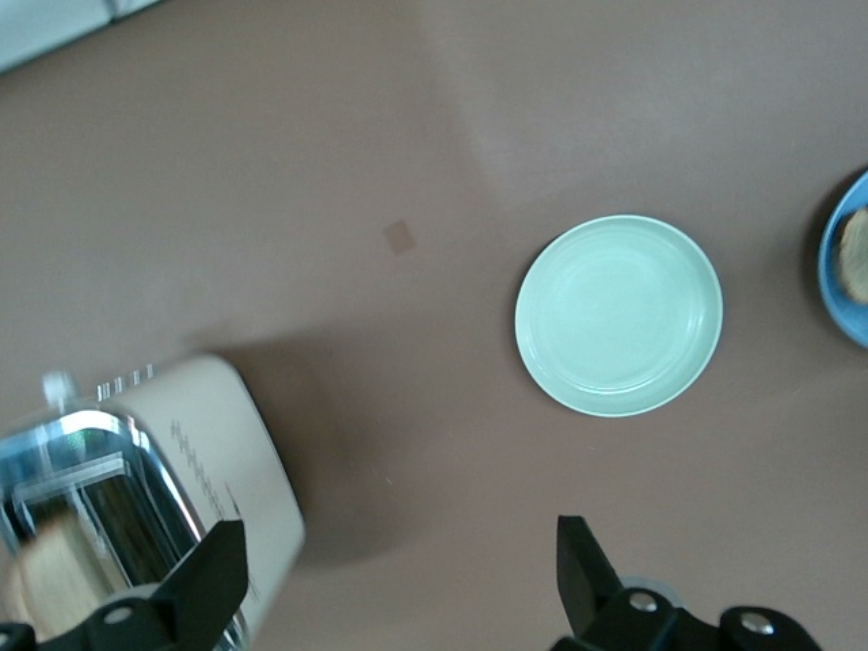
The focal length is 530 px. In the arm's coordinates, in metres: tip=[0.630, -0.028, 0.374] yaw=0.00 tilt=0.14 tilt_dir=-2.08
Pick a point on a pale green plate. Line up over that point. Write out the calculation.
Pale green plate: at (619, 311)
Where the gripper would land: (453, 313)
Offset right in the picture: about 0.165 m
Offset up in the picture: about 0.002 m
Picture right, in the arm's axes = (cos(yaw), sin(yaw)) = (cos(0.00), sin(0.00)) = (1.000, 0.000)
Picture up, in the arm's axes = (-sin(yaw), cos(yaw)) = (0.000, 1.000)
Move = offset right * picture right + offset up * picture up = 0.165 * (1.000, 0.000) + 0.002 * (0.000, 1.000) = (0.165, 0.002) m
Target = tip + move = (0.630, -0.028) + (0.165, 0.002) = (0.795, -0.026) m
Length of the move = sqrt(0.165^2 + 0.002^2) = 0.165 m
Lined up before the move (within 0.02 m)? 0.165 >= 0.02, so no
